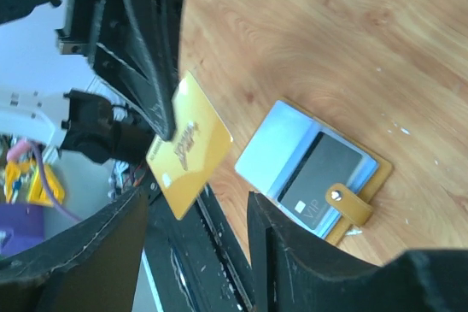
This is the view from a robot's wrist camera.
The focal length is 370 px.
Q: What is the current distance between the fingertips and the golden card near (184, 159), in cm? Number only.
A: 7.8
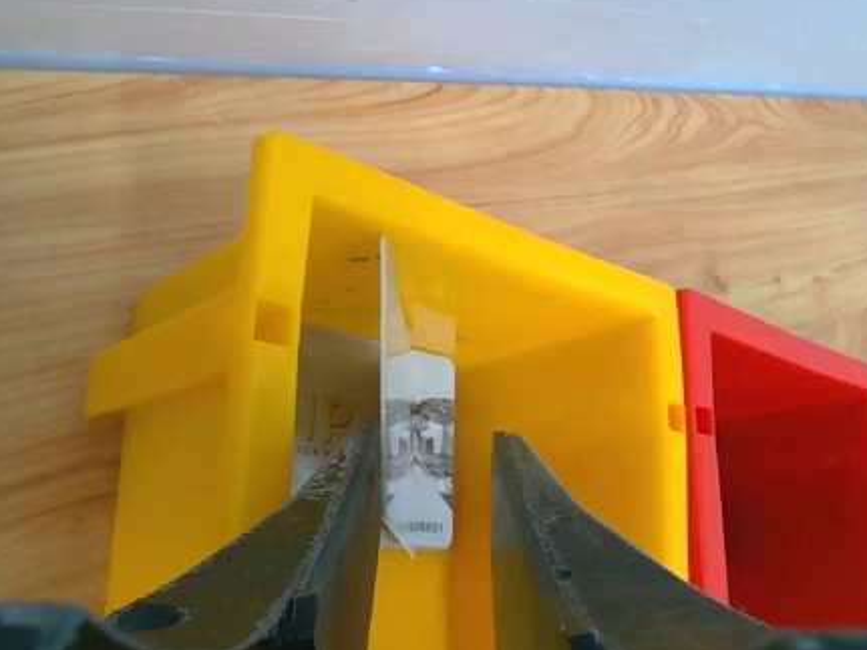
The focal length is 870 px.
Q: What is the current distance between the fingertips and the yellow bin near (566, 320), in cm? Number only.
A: 7.8
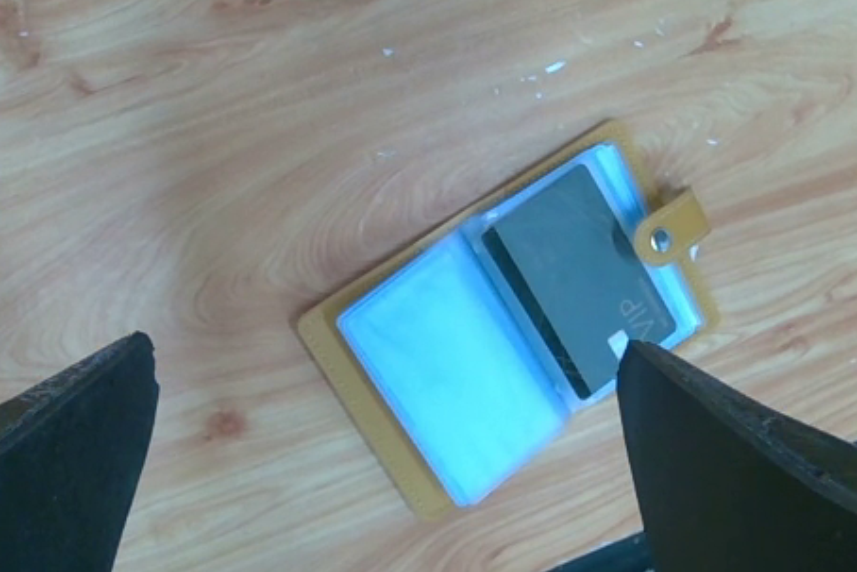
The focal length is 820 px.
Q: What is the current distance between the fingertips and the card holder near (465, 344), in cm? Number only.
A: 18.0
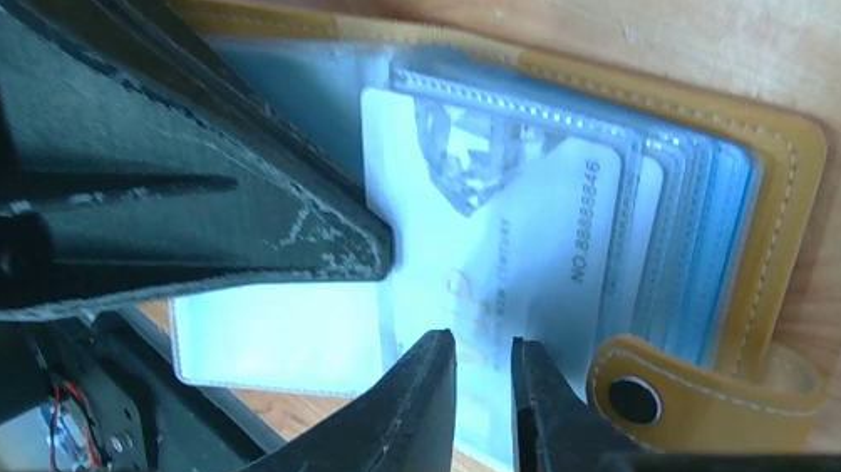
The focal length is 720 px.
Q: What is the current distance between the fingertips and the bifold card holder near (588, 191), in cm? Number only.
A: 4.2
